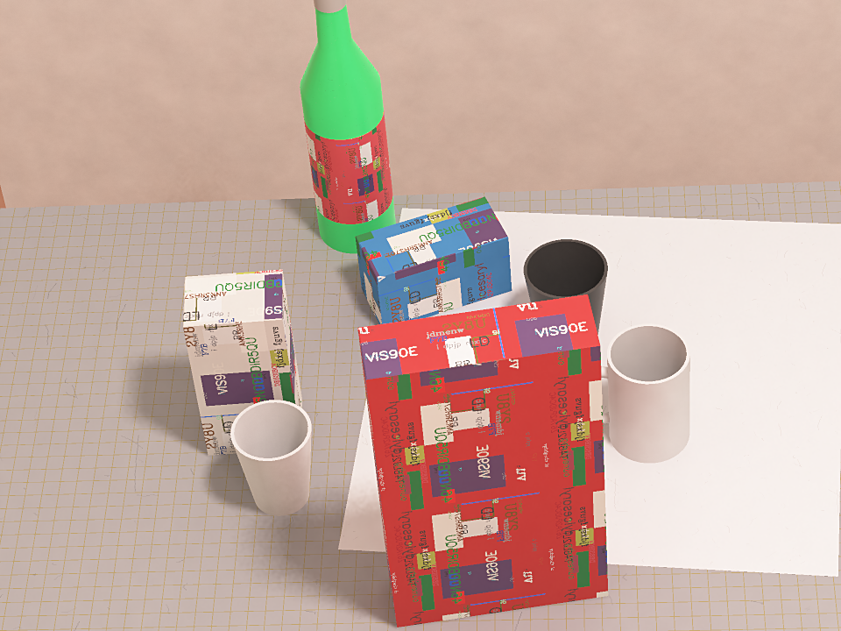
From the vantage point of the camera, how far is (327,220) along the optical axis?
2.55 meters

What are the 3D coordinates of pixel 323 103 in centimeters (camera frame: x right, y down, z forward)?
(-9.0, -19.6, 243.7)

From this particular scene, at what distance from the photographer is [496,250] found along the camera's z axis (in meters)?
2.47

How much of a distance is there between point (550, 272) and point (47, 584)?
54.5 cm

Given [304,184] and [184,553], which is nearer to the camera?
[184,553]

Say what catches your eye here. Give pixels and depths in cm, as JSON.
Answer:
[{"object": "mug", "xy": [648, 393], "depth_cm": 228.9}, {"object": "box", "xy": [434, 262], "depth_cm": 245.4}]

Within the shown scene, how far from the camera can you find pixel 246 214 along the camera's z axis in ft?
8.59

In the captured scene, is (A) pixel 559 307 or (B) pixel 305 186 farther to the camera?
(B) pixel 305 186

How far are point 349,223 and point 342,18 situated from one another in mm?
234

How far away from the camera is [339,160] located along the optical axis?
2.48 meters

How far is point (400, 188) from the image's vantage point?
299.1 centimetres

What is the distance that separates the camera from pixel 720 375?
2.42m

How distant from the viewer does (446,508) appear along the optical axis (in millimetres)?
2145

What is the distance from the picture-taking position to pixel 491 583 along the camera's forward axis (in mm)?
2221

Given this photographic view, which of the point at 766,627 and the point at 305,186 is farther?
the point at 305,186

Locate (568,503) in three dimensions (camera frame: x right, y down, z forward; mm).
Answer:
(121, 154, 2160)

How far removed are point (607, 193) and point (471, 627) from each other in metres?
0.55

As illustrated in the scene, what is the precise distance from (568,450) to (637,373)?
0.28 m
